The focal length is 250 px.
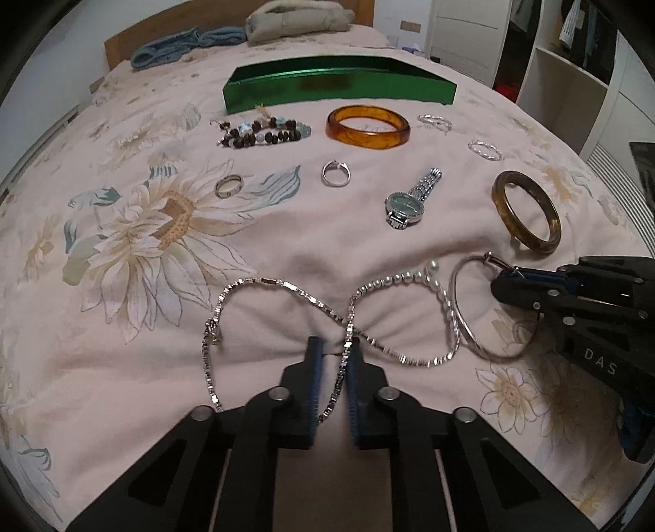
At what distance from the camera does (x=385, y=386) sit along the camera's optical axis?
0.273 feet

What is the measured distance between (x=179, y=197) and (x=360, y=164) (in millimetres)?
127

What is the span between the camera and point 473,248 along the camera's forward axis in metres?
0.128

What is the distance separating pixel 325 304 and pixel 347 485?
76mm

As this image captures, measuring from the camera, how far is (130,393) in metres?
0.080

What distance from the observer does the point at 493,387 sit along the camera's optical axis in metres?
0.088

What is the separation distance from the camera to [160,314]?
0.100 m

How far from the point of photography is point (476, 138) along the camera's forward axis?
0.688ft

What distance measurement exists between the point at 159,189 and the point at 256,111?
14.7 centimetres

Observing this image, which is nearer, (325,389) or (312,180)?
(325,389)

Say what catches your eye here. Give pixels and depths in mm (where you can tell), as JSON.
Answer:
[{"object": "green tray", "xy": [340, 88], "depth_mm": 230}, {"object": "bed", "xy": [287, 254], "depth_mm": 119}, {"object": "chain necklace", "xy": [287, 287]}]

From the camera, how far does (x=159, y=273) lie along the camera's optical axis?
0.110 m

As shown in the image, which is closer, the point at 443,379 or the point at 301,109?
the point at 443,379

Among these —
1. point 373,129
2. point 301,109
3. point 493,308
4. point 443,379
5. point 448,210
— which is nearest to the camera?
point 443,379

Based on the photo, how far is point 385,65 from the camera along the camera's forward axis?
36.3 centimetres

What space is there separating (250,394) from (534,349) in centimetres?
14.0

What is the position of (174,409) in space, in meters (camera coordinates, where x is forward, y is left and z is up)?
(0.080, 0.067, -0.055)

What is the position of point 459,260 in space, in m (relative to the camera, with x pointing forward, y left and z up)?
(0.123, -0.068, 0.009)
